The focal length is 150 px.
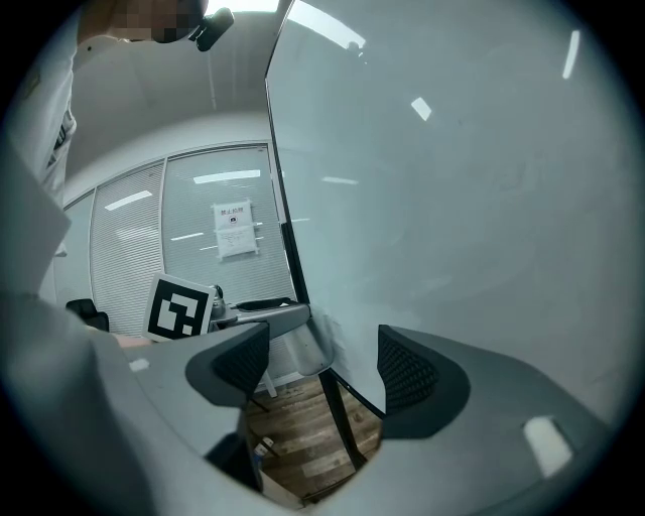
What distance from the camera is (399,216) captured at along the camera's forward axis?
0.319ft

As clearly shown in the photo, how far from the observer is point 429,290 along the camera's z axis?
87 mm

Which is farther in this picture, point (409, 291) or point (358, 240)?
point (358, 240)

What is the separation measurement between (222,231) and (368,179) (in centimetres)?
132.8

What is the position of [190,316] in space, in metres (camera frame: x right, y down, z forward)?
(-0.118, 0.056, 0.106)

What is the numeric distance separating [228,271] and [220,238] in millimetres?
280

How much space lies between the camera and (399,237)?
0.101 metres

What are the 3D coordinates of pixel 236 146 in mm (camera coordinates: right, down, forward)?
(-850, -1066, 1196)

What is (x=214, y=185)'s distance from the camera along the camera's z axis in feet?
3.667

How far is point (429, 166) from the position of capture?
0.230 feet

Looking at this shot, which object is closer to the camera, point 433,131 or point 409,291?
point 433,131

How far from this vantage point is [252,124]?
1.258m

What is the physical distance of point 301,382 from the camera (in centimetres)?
117.0

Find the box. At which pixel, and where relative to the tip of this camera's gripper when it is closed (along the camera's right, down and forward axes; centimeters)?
[301, 349], offset (-2.4, 8.6, 9.6)

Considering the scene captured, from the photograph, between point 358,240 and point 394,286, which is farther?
point 358,240

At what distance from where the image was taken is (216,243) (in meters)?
1.098

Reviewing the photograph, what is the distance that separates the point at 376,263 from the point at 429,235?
52mm

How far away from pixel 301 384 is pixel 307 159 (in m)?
1.640
